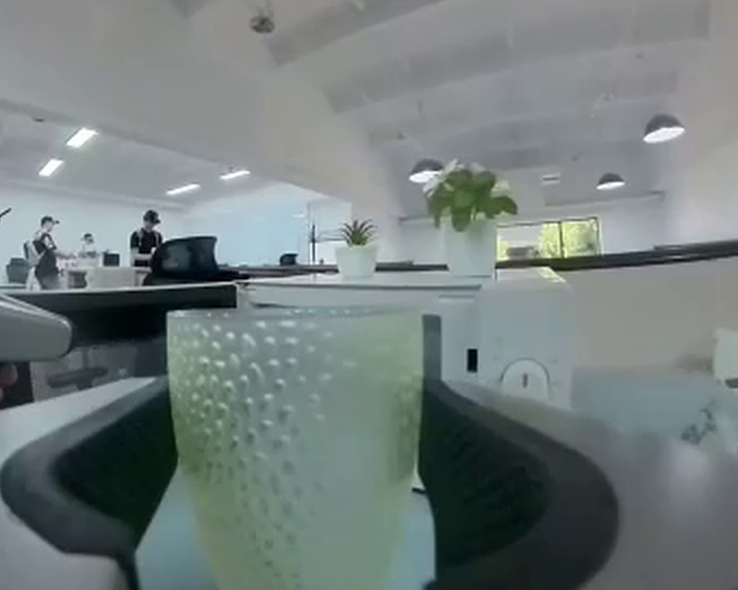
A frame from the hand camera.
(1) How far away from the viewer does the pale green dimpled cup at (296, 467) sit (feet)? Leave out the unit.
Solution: 0.2
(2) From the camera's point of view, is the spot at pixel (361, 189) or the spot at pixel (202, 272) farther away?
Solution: spot at pixel (361, 189)
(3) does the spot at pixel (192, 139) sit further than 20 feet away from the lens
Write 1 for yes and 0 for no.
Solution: 0
